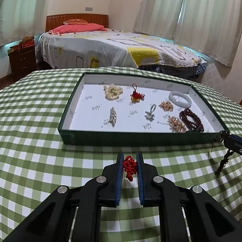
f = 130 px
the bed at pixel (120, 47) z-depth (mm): 488
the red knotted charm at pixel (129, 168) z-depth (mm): 116
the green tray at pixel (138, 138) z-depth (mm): 179
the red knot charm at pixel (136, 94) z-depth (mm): 279
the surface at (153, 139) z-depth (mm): 183
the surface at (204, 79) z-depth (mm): 1400
